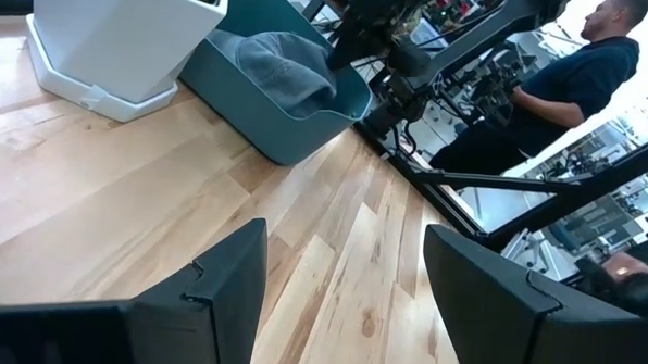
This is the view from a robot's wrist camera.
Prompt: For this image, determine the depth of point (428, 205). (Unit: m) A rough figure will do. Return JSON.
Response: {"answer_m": 0.75}

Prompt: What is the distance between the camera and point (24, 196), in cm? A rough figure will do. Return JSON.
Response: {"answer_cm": 25}

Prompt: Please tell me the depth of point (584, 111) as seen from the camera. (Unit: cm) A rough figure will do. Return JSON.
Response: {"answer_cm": 148}

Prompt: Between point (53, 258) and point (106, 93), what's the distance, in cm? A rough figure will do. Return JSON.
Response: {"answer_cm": 15}

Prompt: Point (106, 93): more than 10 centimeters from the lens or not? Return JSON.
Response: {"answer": true}

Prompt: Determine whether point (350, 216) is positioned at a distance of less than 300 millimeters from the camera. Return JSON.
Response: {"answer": false}

